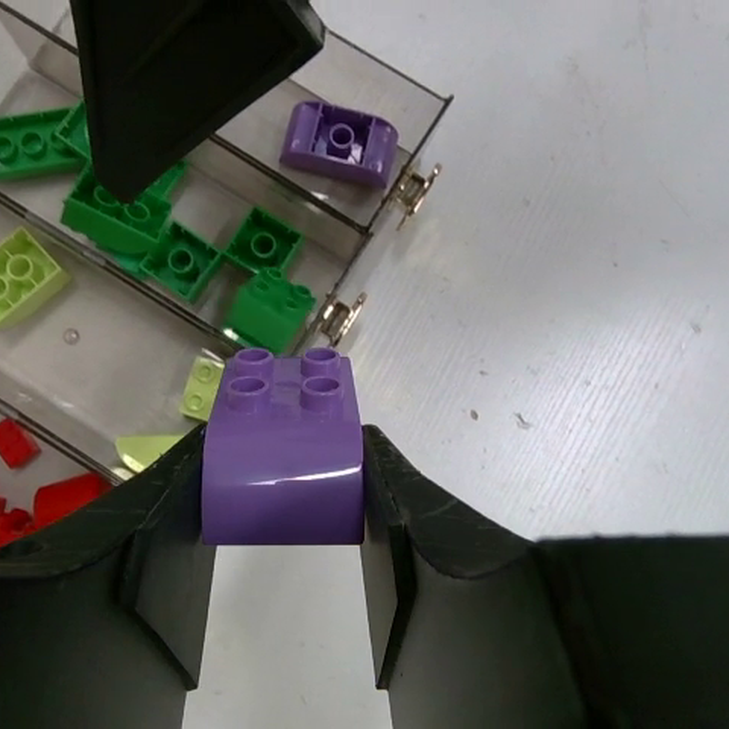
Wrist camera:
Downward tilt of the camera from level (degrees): 80 degrees
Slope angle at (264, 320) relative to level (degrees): 31 degrees
